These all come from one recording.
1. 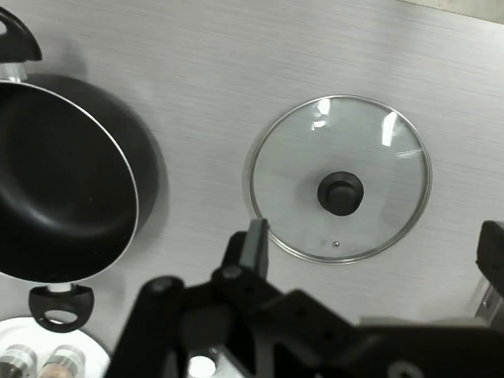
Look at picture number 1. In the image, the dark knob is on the right.
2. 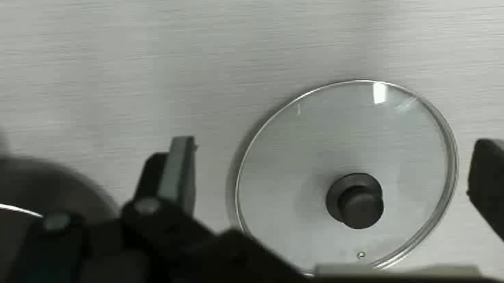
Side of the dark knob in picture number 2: right.
